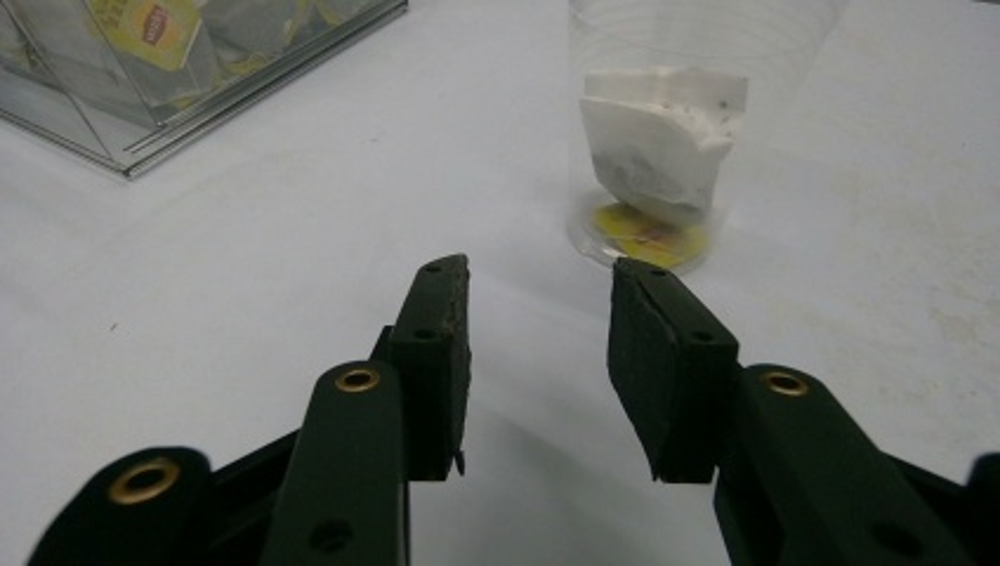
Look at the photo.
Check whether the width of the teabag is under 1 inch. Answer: no
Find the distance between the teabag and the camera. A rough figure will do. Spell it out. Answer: five inches
